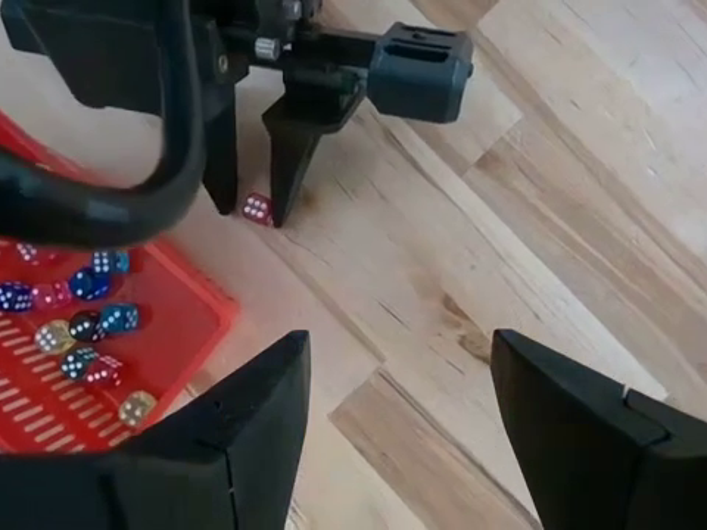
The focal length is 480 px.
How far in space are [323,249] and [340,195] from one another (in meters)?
0.029

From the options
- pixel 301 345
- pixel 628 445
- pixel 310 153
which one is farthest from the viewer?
pixel 310 153

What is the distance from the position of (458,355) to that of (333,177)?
11.0cm

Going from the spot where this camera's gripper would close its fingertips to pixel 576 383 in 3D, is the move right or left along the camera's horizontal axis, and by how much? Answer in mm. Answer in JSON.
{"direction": "right", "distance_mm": 23}

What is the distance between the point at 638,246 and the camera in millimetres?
225

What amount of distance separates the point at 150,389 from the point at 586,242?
237 mm

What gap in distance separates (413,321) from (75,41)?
0.581 ft

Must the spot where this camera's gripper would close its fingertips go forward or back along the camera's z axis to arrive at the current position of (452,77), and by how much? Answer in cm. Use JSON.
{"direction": "forward", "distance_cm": 5.1}

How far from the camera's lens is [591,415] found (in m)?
0.067

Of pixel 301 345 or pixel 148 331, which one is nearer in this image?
pixel 301 345

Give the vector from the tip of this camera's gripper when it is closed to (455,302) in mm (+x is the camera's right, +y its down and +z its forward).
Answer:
(38, 0, 129)

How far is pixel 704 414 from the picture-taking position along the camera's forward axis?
0.220 m

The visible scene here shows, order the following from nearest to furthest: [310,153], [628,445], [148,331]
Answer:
[628,445], [310,153], [148,331]

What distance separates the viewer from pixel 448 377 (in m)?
0.239

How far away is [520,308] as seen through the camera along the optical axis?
0.233 metres

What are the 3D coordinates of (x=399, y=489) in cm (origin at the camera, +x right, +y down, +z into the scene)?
(2.4, 11.4, 24.2)

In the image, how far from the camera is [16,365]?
0.801 feet

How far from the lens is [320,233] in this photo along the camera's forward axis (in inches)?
9.79

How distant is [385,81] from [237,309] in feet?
0.457

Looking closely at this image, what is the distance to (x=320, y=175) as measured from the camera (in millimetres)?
249

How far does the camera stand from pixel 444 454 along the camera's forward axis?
0.783 ft

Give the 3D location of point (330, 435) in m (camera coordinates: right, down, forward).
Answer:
(-0.012, 0.088, 0.248)

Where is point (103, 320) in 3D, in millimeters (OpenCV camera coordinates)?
(-129, 29, 249)

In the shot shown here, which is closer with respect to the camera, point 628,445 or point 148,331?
point 628,445

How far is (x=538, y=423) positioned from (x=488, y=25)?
0.708ft

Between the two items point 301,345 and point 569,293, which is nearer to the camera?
point 301,345

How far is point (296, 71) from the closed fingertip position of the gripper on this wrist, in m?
0.128
